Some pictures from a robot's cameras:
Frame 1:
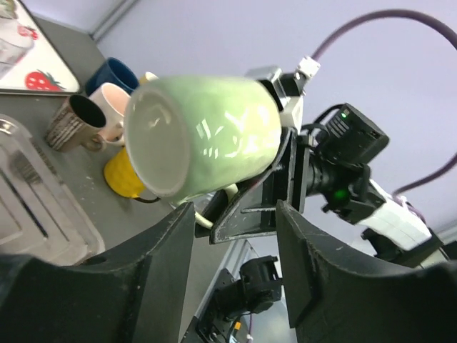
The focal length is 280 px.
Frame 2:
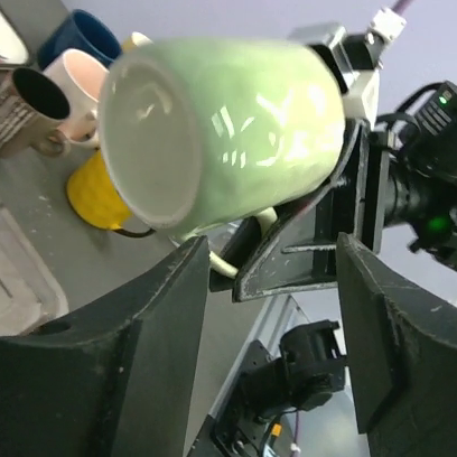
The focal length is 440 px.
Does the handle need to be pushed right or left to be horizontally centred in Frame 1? right
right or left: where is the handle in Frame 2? left
